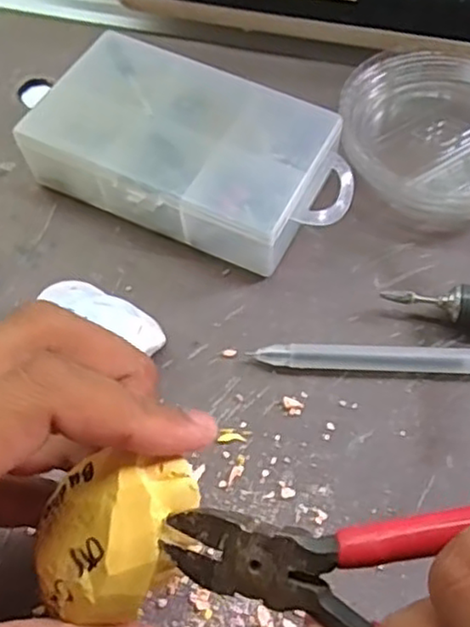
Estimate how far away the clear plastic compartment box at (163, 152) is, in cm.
28.6
